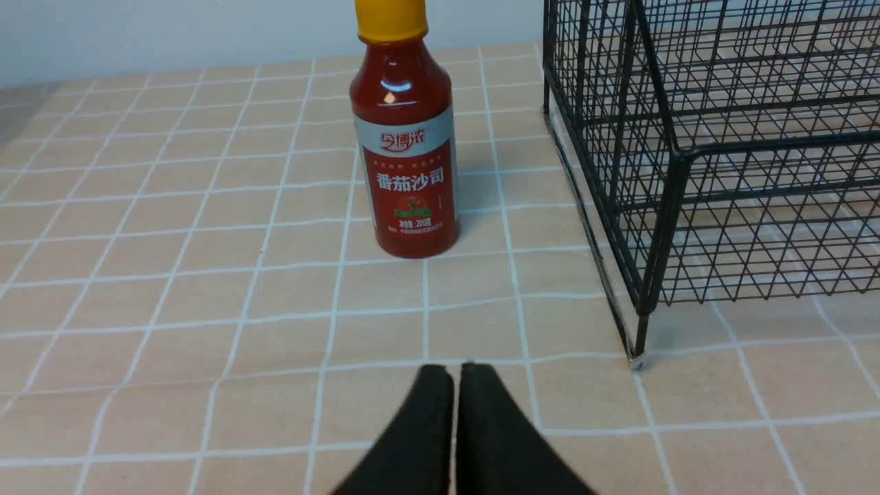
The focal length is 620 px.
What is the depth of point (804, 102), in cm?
43.6
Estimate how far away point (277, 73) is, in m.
0.545
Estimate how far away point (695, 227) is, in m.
0.350
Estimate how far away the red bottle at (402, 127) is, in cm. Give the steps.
Physical span ≈ 4.7 cm
Endpoints: (357, 130), (452, 125)
Apparent span = √((452 − 357)² + (130 − 125)²) = 95 px
Distance = focal length × physical span / apparent span = 620 × 4.7 / 95 = 30.7 cm
